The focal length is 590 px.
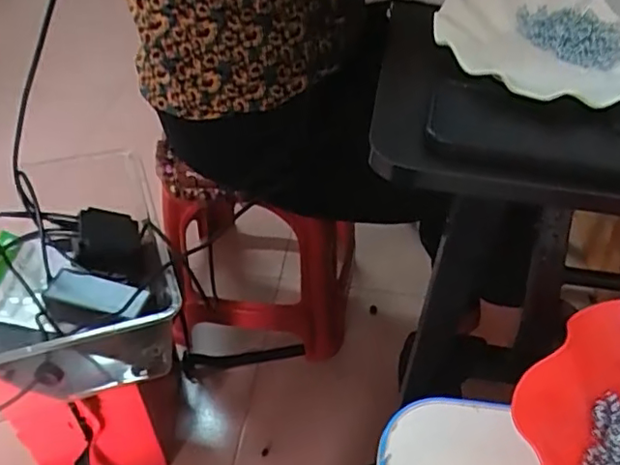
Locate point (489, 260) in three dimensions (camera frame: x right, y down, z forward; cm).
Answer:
(14.7, 2.3, 47.4)

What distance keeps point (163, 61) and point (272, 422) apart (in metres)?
0.645

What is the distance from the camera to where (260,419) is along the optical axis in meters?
1.052

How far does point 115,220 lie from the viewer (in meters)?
0.839

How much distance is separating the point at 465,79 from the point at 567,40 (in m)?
0.117

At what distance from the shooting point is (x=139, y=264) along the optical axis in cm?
83.1

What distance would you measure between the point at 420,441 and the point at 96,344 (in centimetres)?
51.4

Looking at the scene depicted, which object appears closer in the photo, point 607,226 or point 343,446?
point 343,446

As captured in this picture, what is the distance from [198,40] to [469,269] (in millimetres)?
404

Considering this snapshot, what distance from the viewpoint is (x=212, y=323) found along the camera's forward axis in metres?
1.080

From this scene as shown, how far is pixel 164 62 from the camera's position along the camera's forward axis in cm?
70.2

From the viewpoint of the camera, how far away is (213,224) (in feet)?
4.319

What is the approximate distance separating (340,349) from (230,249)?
394mm

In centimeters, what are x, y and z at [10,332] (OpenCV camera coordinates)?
(-38.3, 12.8, 77.9)

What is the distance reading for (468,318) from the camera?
1.674 ft

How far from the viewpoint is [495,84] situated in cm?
42.5

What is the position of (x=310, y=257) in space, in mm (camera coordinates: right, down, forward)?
(1, 42, 984)

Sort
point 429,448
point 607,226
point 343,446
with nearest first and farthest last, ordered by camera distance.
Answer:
1. point 429,448
2. point 343,446
3. point 607,226

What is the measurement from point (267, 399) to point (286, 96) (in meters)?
0.593

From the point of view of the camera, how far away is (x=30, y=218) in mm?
787

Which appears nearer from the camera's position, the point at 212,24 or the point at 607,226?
the point at 212,24

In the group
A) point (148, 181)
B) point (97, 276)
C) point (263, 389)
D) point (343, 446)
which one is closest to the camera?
point (97, 276)

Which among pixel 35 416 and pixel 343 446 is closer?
pixel 35 416
